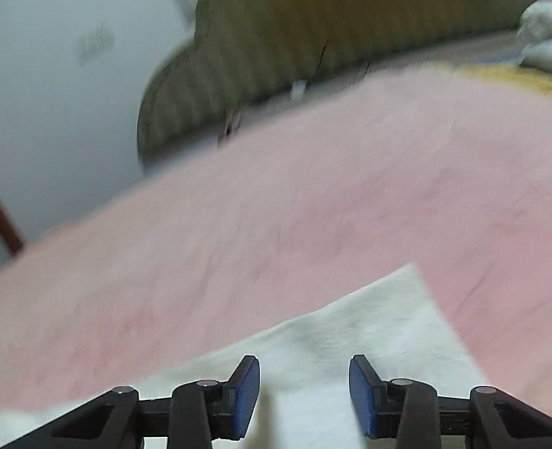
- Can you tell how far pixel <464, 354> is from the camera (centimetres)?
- I'd say 14.8 centimetres.
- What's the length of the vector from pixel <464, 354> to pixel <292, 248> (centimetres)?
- They're about 16.0 centimetres apart.
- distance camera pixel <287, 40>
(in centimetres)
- I'd say 130.0 centimetres.
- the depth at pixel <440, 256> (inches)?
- I'd say 8.3 inches.
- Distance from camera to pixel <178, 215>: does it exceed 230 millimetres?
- Yes
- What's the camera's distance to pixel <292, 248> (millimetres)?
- Pixel <292, 248> sits about 286 millimetres away.
